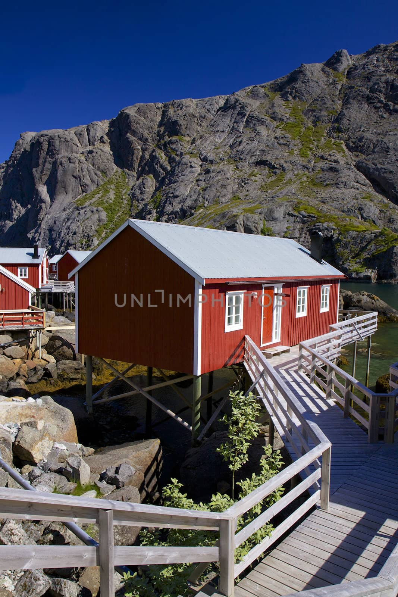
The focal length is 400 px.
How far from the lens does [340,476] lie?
6582 millimetres

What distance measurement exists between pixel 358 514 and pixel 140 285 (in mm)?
9886

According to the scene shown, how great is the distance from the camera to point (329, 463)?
5.20m

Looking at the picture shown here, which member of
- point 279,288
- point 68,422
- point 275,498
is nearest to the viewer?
point 275,498

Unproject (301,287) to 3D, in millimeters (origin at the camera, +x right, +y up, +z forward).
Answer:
(4704, 506, 18234)

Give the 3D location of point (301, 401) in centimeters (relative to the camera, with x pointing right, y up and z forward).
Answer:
(277, -278, 1069)

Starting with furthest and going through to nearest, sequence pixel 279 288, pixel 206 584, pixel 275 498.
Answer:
pixel 279 288 > pixel 275 498 > pixel 206 584

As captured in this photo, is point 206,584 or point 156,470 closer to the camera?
point 206,584

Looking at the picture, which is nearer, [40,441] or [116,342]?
[40,441]

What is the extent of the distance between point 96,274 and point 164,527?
12555 mm

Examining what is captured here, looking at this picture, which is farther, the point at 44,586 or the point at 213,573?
the point at 44,586

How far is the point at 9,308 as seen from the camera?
24.6 meters

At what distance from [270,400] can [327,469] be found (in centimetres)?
488

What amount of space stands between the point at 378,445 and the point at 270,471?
3.10 m

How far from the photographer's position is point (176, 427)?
653 inches

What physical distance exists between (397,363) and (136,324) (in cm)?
830

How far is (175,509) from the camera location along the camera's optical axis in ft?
10.7

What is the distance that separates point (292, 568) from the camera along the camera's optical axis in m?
4.30

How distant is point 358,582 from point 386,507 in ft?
9.73

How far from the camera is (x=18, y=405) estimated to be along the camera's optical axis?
482 inches

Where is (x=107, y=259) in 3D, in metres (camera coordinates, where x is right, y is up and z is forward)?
(-3.35, 1.42, 14.54)

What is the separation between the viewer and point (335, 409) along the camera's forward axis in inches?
402

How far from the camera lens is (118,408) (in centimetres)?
1833
